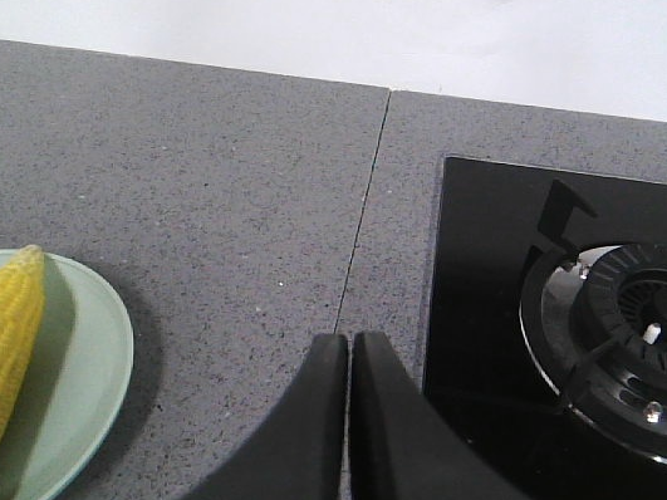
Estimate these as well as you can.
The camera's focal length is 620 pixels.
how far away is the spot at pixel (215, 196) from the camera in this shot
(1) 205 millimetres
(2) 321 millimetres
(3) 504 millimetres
(3) 504 millimetres
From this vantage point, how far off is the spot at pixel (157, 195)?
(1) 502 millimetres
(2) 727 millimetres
(1) 502 millimetres
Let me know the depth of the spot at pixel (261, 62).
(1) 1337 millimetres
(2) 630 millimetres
(2) 630 millimetres
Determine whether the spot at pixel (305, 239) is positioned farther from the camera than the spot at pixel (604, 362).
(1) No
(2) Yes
(2) Yes
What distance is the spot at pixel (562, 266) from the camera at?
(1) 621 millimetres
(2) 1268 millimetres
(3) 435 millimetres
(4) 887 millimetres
(3) 435 millimetres
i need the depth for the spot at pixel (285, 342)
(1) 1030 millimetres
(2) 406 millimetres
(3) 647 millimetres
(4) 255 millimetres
(2) 406 millimetres
